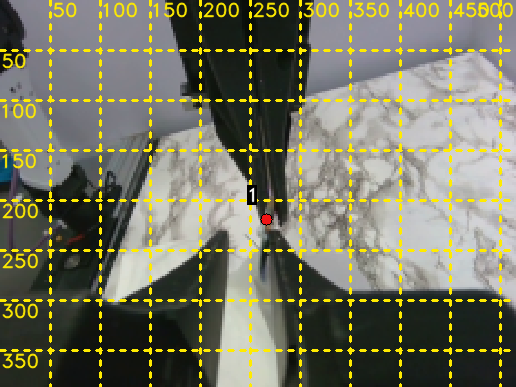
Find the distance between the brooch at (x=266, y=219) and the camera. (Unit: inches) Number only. 6.5
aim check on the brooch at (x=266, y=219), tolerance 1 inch Yes
